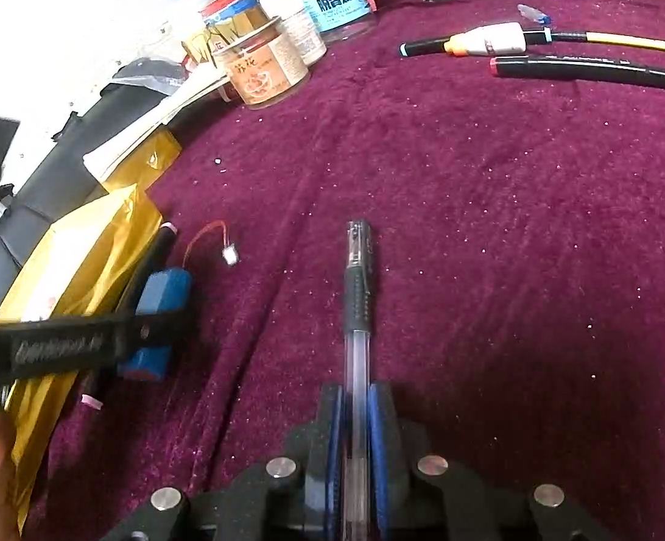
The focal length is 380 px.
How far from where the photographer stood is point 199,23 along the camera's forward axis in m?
0.411

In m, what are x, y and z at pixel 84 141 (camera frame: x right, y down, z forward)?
(-0.910, -0.483, 1.096)

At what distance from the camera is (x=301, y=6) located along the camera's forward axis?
37.7cm

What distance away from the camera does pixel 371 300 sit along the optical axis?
0.154 metres

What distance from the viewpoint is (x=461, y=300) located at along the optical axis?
0.136 m

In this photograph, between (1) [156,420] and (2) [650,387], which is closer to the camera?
(2) [650,387]

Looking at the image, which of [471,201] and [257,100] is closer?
[471,201]

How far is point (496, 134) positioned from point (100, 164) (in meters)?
0.389

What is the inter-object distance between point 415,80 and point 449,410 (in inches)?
10.13

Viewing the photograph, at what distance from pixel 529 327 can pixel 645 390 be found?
48mm

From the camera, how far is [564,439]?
0.089 m

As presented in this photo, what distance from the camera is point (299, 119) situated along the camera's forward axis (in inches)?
12.05

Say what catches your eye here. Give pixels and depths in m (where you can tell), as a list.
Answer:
- thin yellow pen (632, 43)
- clear gel pen (358, 311)
- glue pen (486, 41): 0.249 m
- battery pack (163, 305)

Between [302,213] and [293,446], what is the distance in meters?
0.147

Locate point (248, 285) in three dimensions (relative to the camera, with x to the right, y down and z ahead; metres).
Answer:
(-0.044, 0.008, 0.194)

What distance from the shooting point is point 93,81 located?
121.2 centimetres

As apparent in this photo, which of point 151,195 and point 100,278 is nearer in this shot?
point 100,278

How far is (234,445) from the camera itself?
0.137 m
